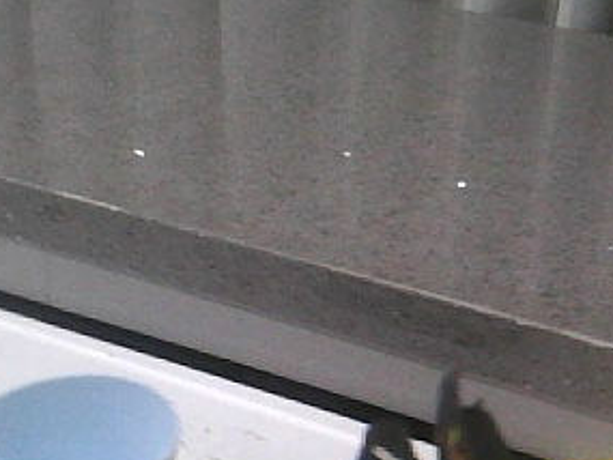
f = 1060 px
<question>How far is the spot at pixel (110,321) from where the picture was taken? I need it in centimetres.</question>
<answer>The spot at pixel (110,321) sits about 67.0 centimetres away.</answer>
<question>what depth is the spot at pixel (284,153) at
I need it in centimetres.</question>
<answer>Estimated at 71.7 centimetres.</answer>
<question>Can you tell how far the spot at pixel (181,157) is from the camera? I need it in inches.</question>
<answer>About 27.7 inches.</answer>
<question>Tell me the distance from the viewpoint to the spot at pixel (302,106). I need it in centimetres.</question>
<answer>Close to 81.3 centimetres.</answer>
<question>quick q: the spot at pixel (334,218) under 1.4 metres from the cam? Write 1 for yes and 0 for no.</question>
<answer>1</answer>
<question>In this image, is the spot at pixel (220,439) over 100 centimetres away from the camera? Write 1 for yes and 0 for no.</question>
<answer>0</answer>
